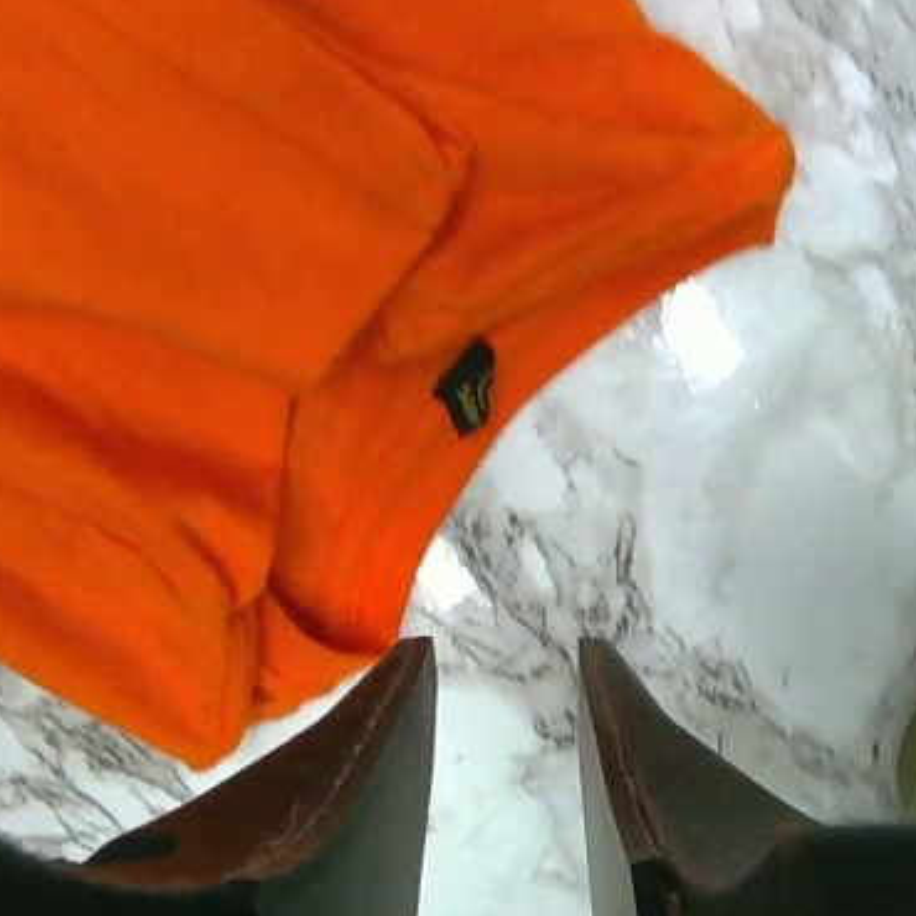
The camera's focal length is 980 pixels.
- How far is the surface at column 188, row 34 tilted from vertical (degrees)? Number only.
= 80
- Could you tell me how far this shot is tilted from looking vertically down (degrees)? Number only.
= 23
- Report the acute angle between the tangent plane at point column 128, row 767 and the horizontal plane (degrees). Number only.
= 0
